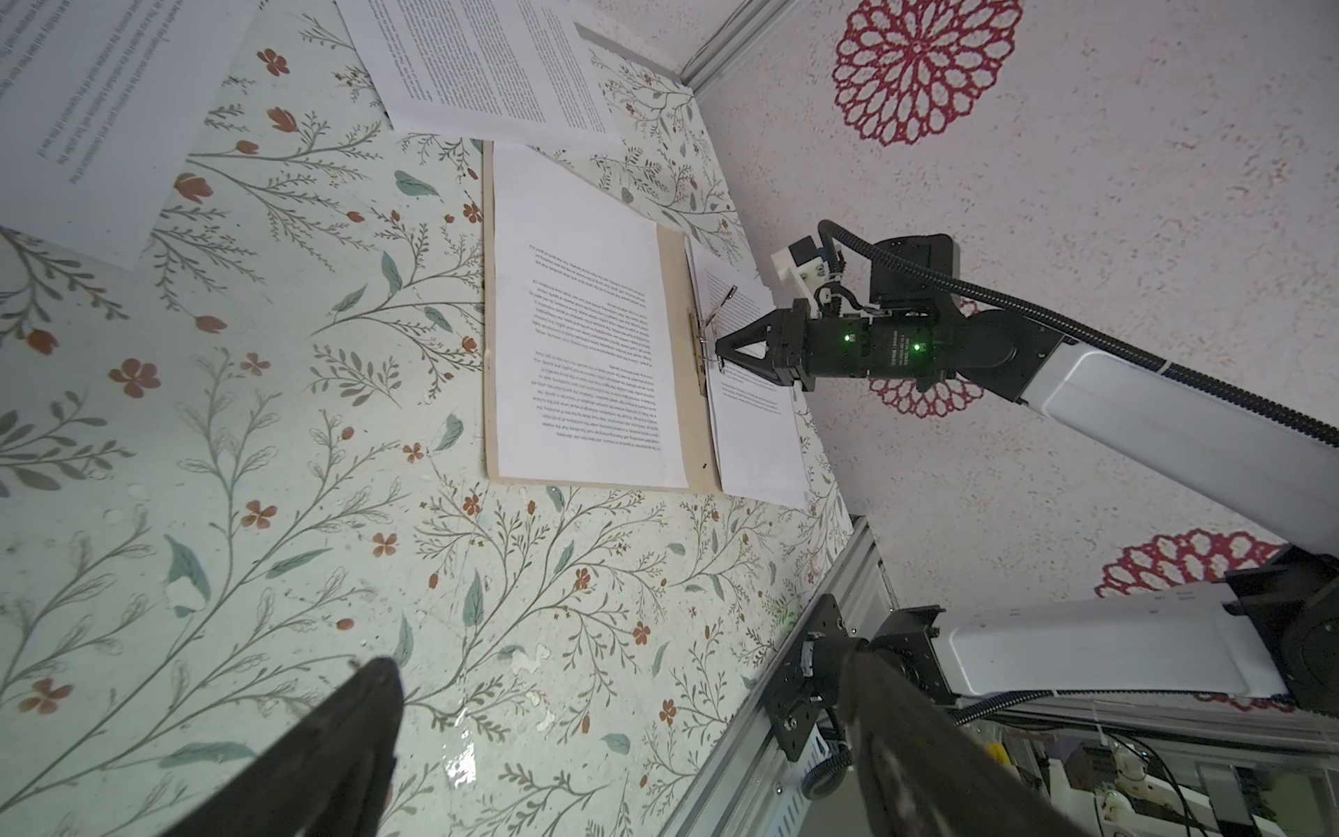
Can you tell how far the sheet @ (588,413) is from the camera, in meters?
Looks like 0.408 m.
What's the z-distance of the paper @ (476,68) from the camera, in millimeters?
Close to 429 mm.
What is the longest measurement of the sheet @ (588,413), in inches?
It measures roughly 11.7 in.
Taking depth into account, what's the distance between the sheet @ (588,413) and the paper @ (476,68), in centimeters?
~31.5 cm
